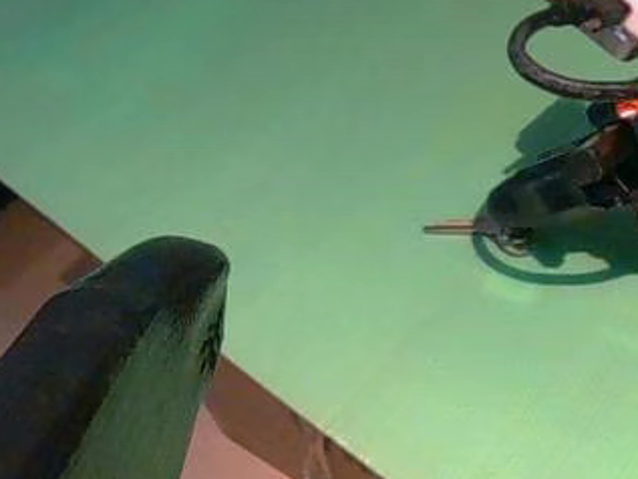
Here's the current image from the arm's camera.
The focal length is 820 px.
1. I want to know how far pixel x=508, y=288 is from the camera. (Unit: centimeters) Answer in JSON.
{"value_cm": 35.9}
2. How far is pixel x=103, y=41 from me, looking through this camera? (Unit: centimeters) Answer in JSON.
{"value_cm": 52.1}
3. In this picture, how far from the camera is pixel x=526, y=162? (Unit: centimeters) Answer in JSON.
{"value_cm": 39.9}
